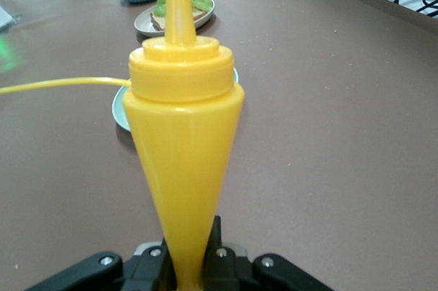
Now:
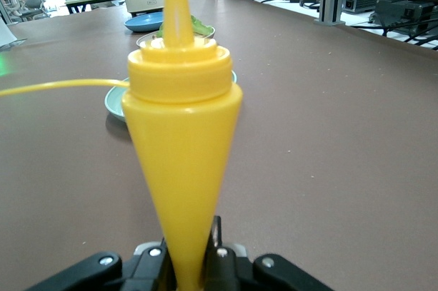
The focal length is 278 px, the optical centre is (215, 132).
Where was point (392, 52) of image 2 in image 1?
[402, 28]
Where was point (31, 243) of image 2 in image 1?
[69, 264]
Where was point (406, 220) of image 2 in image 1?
[390, 242]
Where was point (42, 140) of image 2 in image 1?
[59, 152]
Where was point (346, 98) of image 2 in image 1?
[348, 94]
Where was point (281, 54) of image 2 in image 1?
[284, 33]
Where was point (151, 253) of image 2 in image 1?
on the gripper
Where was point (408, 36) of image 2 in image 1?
[422, 2]
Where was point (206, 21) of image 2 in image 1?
out of view
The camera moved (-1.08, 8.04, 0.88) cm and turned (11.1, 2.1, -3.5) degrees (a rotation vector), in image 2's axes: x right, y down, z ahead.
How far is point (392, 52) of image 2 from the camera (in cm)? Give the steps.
Same point in image 1: (402, 28)
Lens distortion: small
Without the rotation = (402, 28) rotated by (-11.1, -2.1, 3.5) degrees = (383, 98)
Parallax in y = 98 - 52 = 46 px
Pixels from centre = 98 - 132 = -34 px
Depth = (focal length * move down - pixels from centre * move ahead) / parallax = (278 * 8.04 - (-34) * 0.88) / 46 = (2235.12 - (-29.92)) / 46 = 2265.04 / 46 = 49.2 cm
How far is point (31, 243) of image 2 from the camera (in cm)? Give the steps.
Same point in image 1: (69, 264)
Lens distortion: small
Without the rotation = (69, 264) rotated by (-11.1, -2.1, 3.5) degrees = (26, 330)
Parallax in y = 330 - 243 = 87 px
Pixels from centre = 330 - 132 = 198 px
Depth = (focal length * move down - pixels from centre * move ahead) / parallax = (278 * 8.04 - 198 * 0.88) / 87 = (2235.12 - 174.24) / 87 = 2060.88 / 87 = 23.7 cm
